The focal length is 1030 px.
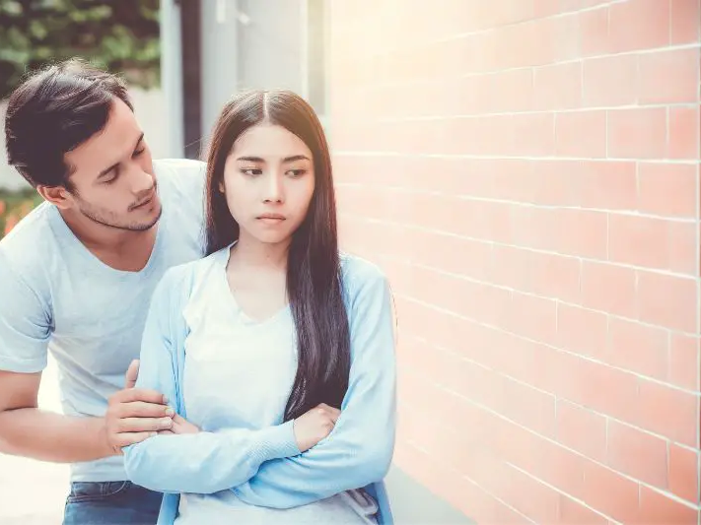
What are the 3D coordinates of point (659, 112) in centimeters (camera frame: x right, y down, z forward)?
(62, -30, 208)

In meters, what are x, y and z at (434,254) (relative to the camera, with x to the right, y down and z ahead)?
(0.26, -0.02, 3.20)

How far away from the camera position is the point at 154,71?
429 inches

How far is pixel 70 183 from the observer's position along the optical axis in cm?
258

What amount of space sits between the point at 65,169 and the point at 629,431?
4.88 ft

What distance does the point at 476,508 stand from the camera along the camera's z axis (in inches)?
119

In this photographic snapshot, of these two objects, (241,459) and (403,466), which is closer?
(241,459)

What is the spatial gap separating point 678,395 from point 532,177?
0.74m

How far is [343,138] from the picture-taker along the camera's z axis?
3.85m

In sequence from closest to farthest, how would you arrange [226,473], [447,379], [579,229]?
1. [226,473]
2. [579,229]
3. [447,379]

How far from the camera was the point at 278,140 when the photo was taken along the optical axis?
2039 millimetres

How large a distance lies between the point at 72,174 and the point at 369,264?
2.93 feet

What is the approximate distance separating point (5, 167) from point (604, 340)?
32.4ft

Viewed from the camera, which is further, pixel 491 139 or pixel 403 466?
pixel 403 466

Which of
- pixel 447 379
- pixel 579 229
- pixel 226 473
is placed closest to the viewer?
pixel 226 473

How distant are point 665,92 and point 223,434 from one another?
3.62ft

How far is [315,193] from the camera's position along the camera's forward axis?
211cm

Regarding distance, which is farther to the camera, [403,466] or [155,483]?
[403,466]

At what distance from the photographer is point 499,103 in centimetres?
275

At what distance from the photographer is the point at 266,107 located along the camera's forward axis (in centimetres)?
206

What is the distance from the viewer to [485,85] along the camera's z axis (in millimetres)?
2821

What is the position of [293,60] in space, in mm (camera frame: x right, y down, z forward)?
(-276, -974, 4941)

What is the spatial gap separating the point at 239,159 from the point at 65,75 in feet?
2.50
